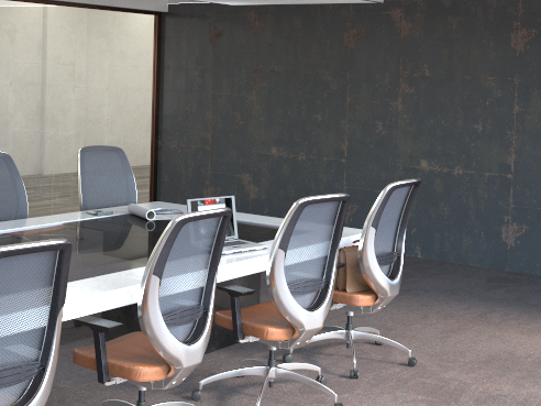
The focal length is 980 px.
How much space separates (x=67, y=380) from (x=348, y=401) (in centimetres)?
158

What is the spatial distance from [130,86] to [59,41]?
1178mm

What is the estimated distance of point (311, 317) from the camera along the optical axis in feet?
16.7

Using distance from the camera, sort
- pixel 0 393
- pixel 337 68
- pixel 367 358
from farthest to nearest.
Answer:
pixel 337 68 → pixel 367 358 → pixel 0 393

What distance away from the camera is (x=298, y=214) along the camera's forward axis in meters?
4.90

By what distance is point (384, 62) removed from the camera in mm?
9714

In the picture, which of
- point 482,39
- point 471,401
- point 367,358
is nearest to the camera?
point 471,401

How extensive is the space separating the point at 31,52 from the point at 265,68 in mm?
2488

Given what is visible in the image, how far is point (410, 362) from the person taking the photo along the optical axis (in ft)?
19.9

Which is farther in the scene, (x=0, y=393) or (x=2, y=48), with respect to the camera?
(x=2, y=48)

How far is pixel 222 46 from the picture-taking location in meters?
10.9

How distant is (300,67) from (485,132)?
2186 mm

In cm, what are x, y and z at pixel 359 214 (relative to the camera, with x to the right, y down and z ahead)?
(91, 11, 1004)

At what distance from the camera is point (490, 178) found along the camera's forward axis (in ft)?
30.1

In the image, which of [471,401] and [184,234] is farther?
[471,401]

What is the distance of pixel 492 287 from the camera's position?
27.6ft

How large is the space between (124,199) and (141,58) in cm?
407

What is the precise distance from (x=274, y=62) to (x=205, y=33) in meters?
1.03

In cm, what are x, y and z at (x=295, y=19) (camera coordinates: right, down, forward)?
(26, -196, 1028)

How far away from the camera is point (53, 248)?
3.41 metres

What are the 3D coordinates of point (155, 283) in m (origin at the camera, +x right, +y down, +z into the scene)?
(-0.49, 0.34, 4.23)

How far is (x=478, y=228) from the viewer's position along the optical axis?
9.30 metres

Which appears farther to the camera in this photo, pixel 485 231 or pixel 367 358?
pixel 485 231
